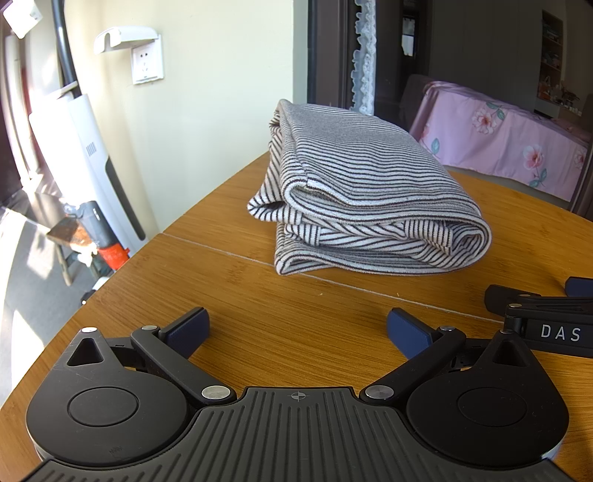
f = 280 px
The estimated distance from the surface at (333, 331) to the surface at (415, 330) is 6cm.
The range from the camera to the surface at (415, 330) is 11cm.
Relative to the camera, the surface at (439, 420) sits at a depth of 5cm.
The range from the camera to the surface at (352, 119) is 25cm.
